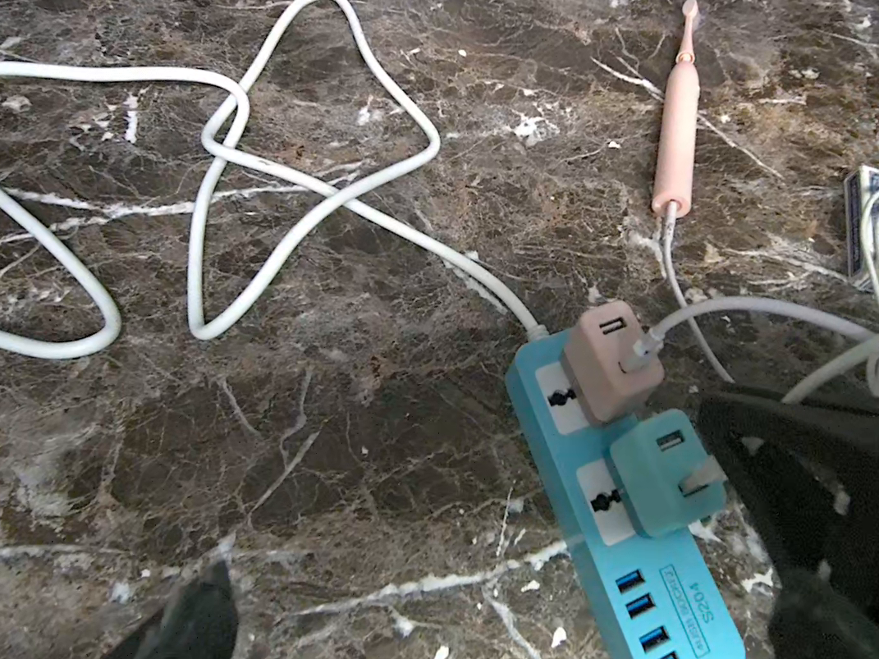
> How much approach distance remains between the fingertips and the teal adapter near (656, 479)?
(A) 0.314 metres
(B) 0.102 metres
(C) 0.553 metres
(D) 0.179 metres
B
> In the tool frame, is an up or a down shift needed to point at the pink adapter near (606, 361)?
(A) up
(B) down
B
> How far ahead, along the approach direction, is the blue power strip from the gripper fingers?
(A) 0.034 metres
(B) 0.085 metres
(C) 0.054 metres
B
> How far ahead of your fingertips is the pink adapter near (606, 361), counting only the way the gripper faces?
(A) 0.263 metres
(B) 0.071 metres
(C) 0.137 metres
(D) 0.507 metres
C
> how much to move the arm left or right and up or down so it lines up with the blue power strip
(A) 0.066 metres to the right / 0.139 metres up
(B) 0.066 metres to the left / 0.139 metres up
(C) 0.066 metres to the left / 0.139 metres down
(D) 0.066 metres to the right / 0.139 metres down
D
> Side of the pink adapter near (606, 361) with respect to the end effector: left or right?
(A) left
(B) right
B
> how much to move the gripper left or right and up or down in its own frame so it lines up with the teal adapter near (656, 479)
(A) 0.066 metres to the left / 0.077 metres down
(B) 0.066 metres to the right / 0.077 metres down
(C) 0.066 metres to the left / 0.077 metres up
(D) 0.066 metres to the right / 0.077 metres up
B
